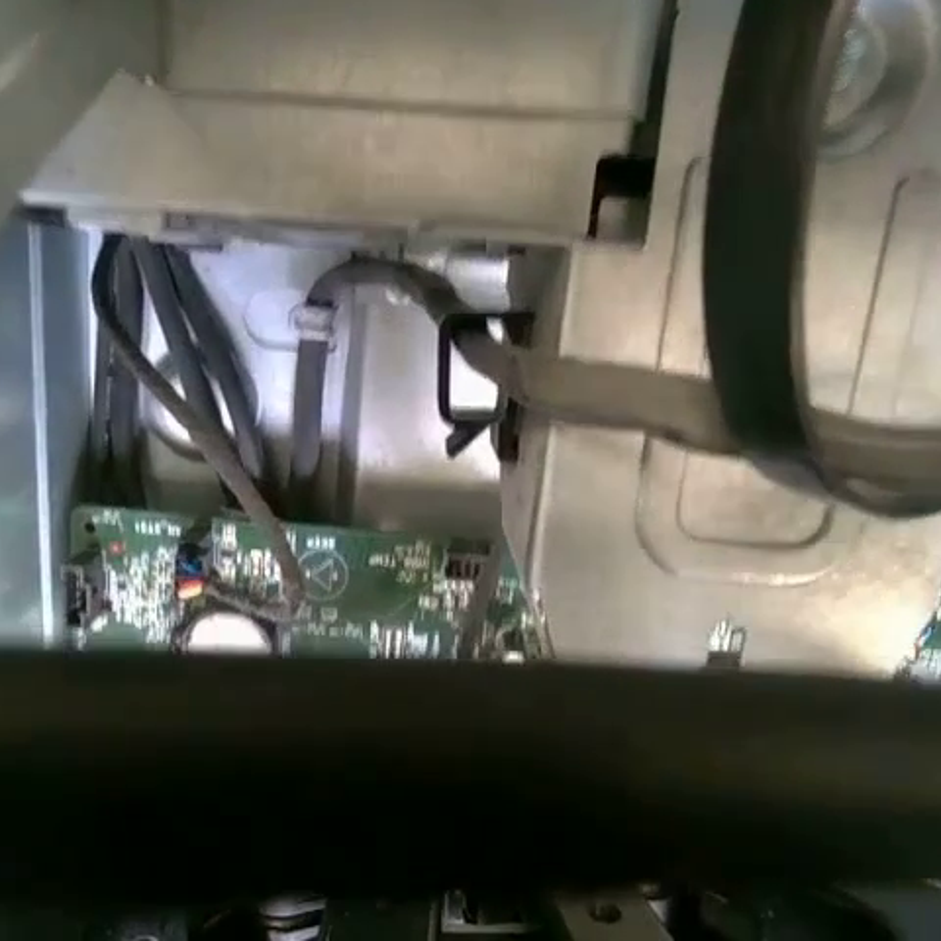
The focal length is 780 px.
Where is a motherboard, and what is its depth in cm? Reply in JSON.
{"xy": [387, 593], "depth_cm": 18.1}
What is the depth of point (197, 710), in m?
0.076
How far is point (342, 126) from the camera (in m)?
0.084
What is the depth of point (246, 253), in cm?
17.9
